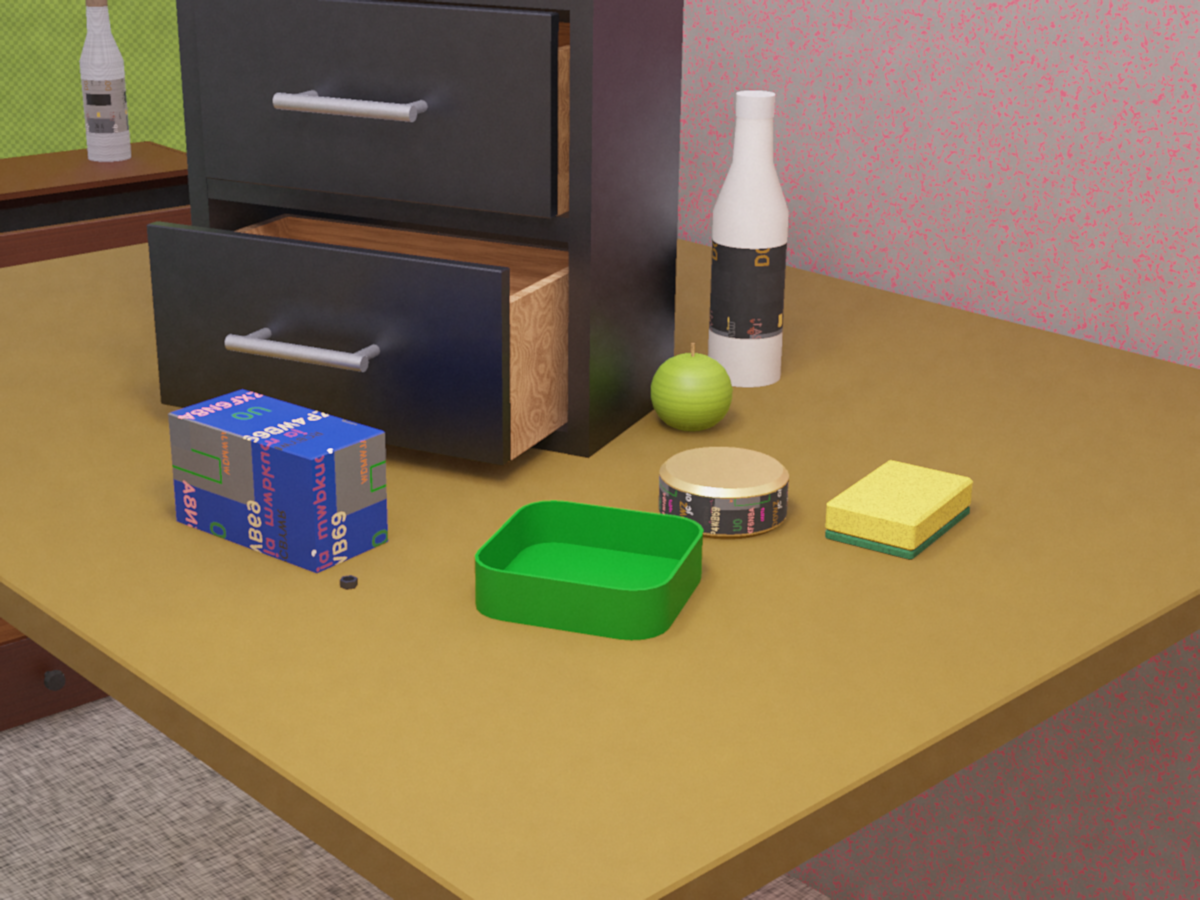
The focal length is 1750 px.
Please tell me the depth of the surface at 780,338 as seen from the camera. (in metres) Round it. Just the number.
1.4
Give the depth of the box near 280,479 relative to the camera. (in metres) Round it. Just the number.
1.1
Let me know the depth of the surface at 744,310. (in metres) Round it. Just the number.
1.4
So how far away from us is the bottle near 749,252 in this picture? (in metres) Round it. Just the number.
1.4
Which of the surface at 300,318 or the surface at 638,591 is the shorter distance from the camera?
surface at 638,591
